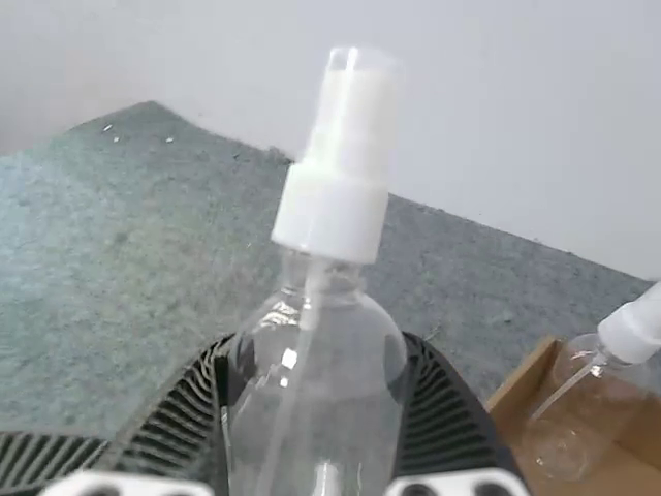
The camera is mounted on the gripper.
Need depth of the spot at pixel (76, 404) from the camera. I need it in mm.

343

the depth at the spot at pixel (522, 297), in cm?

47.1

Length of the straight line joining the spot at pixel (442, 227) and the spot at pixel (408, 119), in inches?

5.3

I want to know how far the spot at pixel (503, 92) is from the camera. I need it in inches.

19.1

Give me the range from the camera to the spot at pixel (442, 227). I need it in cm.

55.1

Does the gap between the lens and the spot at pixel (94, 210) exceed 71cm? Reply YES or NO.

NO.

